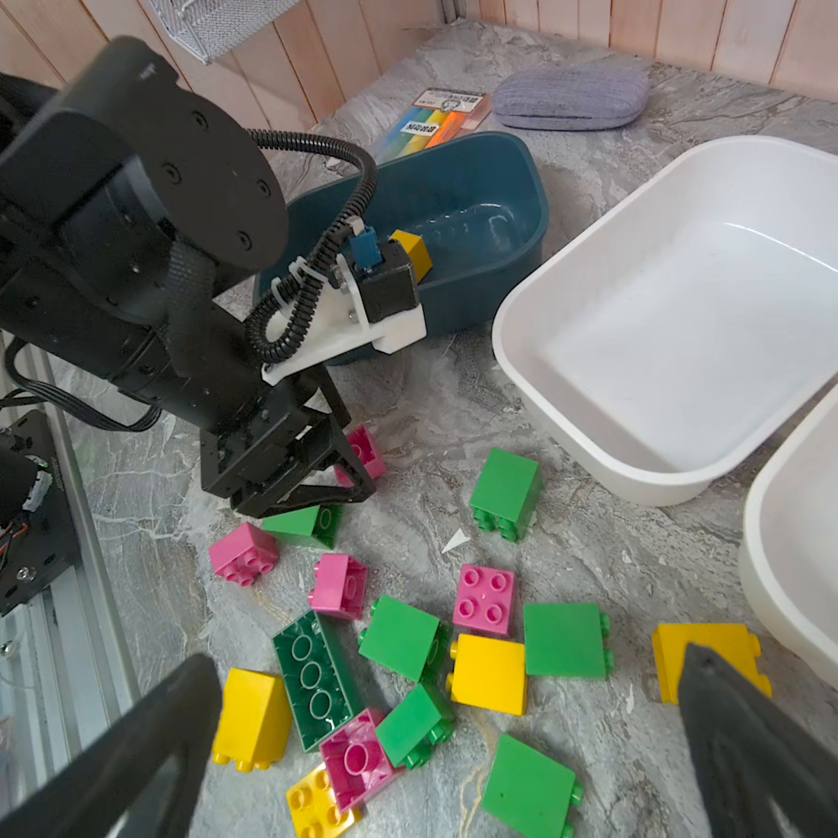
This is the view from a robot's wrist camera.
If the yellow lego at (486, 682) were pushed toward the left edge of the photo, would it get horizontally farther from the yellow brick at (258, 714)?
Answer:
no
Is the right half of the image free of the yellow brick at (258, 714)?
Answer:
yes
If the photo is cropped starting at the upper edge, would the yellow brick at (258, 714) be removed before the green lego at (505, 496)?
Answer:
no
In a Cartesian frame with y pointing up over the image, would subtracting the y of the green lego at (505, 496) from the y of the yellow brick at (258, 714) give a positive or negative number?
Answer:
negative
